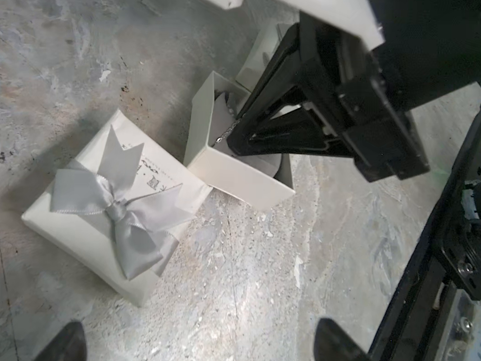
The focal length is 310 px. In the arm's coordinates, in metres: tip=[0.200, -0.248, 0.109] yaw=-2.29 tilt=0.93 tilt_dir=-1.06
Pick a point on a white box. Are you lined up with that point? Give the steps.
White box: pixel (219, 169)
Going straight down, the gripper lands at: (131, 310)
Error right in the image ≈ 0.043 m
Error up in the image ≈ 0.077 m
Image right, in the arm's axes = (cos(yaw), sin(yaw)) = (cos(-2.29), sin(-2.29)) = (-0.659, -0.752)
Image up, in the arm's axes = (-sin(yaw), cos(yaw)) = (0.752, -0.659)
Move = error right × image right + error up × image up = 0.043 × (-0.659, -0.752) + 0.077 × (0.752, -0.659) = (0.030, -0.083) m
Goal = tip + move = (0.200, -0.248) + (0.030, -0.083) = (0.230, -0.331) m
Length of the move = √(0.030² + (-0.083)²) = 0.088 m
Lined up (within 0.02 m)? 0.088 ≥ 0.02, so no
